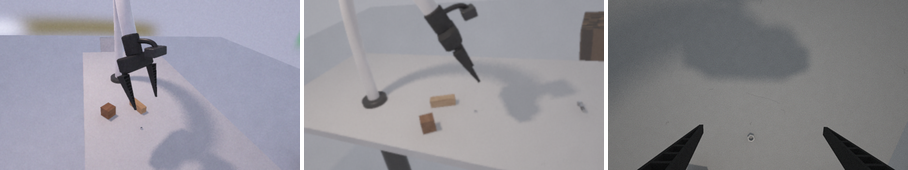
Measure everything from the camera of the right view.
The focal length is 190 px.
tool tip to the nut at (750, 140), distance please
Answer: 0.132 meters away.
